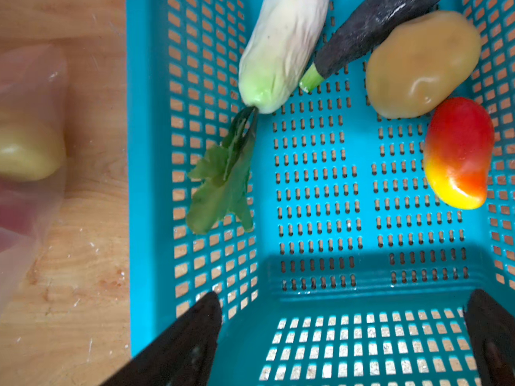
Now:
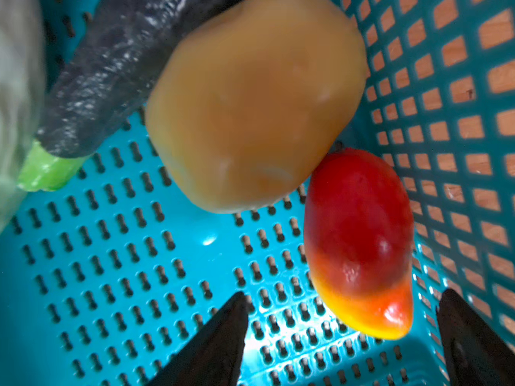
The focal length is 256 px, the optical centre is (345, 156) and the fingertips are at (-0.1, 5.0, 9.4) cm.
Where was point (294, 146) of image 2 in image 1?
[436, 85]
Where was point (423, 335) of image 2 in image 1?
[485, 240]
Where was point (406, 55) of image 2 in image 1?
[506, 61]
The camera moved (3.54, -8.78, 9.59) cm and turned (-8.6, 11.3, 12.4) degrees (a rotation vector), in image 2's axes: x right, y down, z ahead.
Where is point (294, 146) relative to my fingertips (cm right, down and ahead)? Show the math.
In image 1: (436, 85)
Lens distortion: small
Without the rotation = (436, 85) rotated by (8.6, -11.3, -12.4) degrees = (365, 33)
Parallax in y = 33 - 146 = -113 px
Pixels from centre = 33 - 156 = -123 px
Depth = (focal length * move down - pixels from centre * move ahead) / parallax = (256 * (-8.78) - (-123) * 9.59) / (-113) = (-2247.68 - (-1179.57)) / (-113) = -1068.11 / (-113) = 9.5 cm
Right of the camera = (x - centre x) * depth / focal length = (294 - 345) * 9.5 / 256 = -1.9 cm
Down from the camera = (y - centre y) * depth / focal length = (146 - 156) * 9.5 / 256 = -0.4 cm
From the fingertips = (right, down, depth) - fingertips = (-1.9, -0.4, 9.5) - (-0.1, 5.0, 9.4) = (-1.8, -5.4, 0.1) cm
Between the fingers? no
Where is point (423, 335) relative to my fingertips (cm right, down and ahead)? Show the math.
In image 1: (485, 240)
Lens distortion: small
Without the rotation = (485, 240) rotated by (8.6, -11.3, -12.4) degrees = (431, 171)
Parallax in y = 171 - 335 = -164 px
Pixels from centre = 171 - 156 = 15 px
Depth = (focal length * move down - pixels from centre * move ahead) / parallax = (256 * (-8.78) - 15 * 9.59) / (-164) = (-2247.68 - 143.85) / (-164) = -2391.53 / (-164) = 14.6 cm
Right of the camera ≈ 4.4 cm
Down from the camera ≈ 9.6 cm
From the fingertips = (right, down, depth) - fingertips = (4.4, 9.6, 14.6) - (-0.1, 5.0, 9.4) = (4.5, 4.6, 5.2) cm
Between the fingers? no
